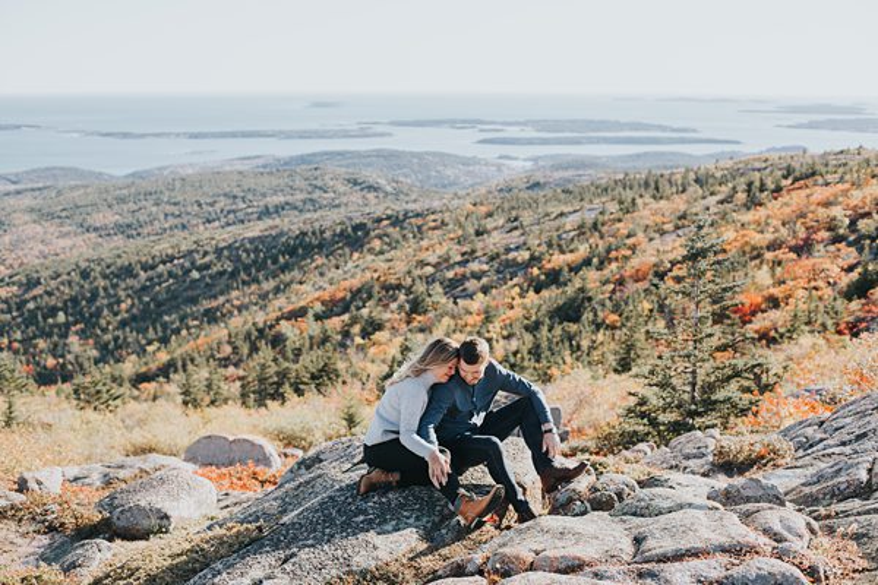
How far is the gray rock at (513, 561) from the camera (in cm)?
491.4
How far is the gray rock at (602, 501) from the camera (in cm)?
607.8
